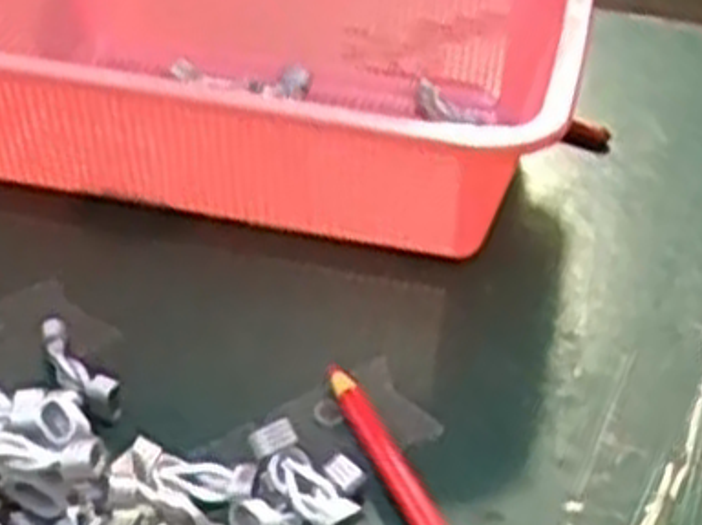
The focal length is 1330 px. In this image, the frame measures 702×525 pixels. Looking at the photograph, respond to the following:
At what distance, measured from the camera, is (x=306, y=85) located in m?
0.624

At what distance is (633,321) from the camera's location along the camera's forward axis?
1.666 feet

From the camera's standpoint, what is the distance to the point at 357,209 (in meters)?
0.515

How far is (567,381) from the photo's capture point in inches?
18.64

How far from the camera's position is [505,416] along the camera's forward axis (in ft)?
1.500

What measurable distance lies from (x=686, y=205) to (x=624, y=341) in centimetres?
10.4

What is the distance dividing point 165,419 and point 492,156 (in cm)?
14.7

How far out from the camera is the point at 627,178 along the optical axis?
0.596 meters

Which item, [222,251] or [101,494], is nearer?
[101,494]

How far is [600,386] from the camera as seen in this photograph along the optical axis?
0.471 meters

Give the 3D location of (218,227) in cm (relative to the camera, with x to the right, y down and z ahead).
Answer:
(-5.3, -1.4, 53.8)

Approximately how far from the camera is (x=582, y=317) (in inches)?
19.94

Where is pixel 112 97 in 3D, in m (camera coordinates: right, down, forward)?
(-0.091, -0.063, 0.511)

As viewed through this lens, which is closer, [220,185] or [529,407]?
[529,407]

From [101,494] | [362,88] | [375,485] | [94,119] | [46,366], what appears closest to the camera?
[101,494]

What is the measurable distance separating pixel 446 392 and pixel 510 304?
0.066m

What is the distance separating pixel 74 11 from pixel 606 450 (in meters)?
0.338

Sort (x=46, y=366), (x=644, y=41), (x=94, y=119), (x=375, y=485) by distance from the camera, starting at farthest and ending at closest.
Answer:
(x=644, y=41), (x=94, y=119), (x=46, y=366), (x=375, y=485)

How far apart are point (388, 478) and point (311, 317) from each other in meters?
0.092

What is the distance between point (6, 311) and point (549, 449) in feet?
0.663

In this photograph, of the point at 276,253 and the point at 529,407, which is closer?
the point at 529,407

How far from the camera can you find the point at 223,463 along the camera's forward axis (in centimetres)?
42.9

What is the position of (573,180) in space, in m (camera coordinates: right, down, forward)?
(0.098, -0.036, 0.582)
